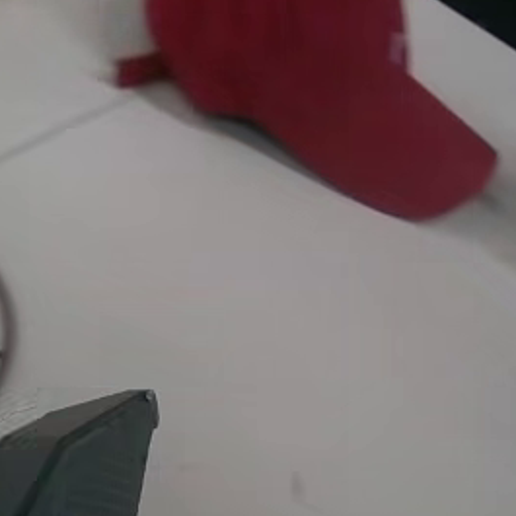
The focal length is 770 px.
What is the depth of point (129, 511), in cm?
9.1
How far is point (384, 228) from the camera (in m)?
0.452
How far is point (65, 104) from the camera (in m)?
0.408
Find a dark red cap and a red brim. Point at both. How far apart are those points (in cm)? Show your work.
Dark red cap: at (273, 10), depth ≈ 42.3 cm
Red brim: at (363, 123), depth ≈ 45.5 cm
Difference across the image ≈ 7.3 cm
Depth difference = 45.5 - 42.3 = 3.2 cm
Total distance = sqrt(difference across the image^2 + depth difference^2) = sqrt(7.3^2 + 3.2^2) = 8.0 cm
